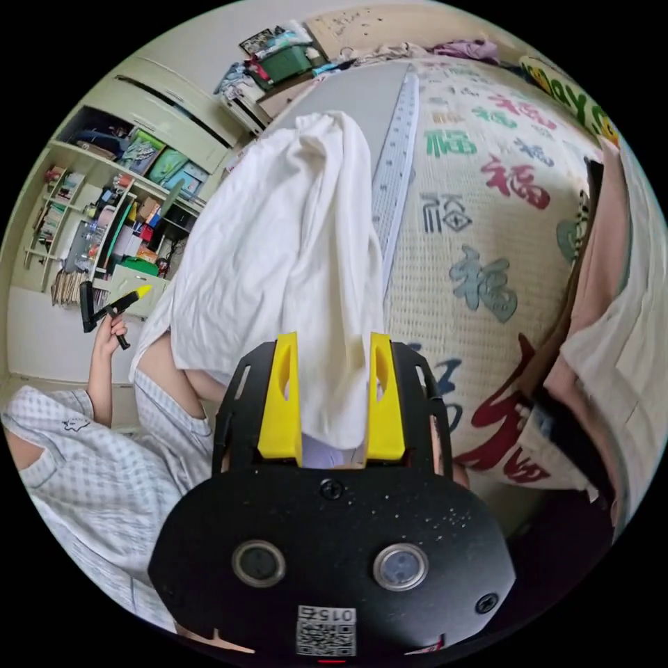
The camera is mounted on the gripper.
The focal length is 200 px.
farther object (pixel 442,500 | pixel 431,328):
Pixel 431,328.
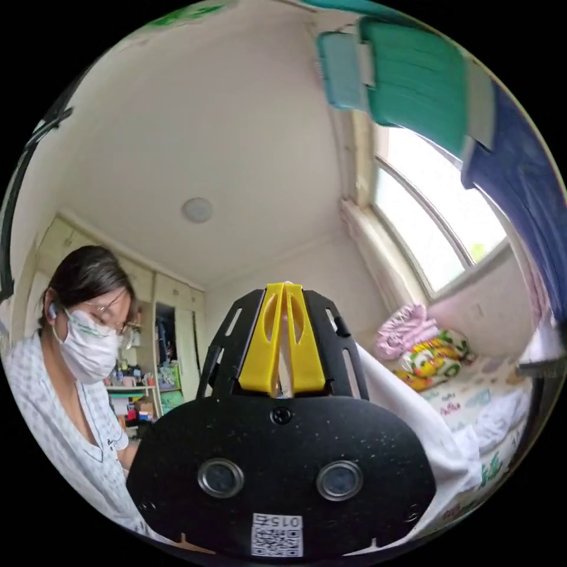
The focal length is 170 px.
farther object (pixel 358,306 | pixel 290,248):
Pixel 290,248.
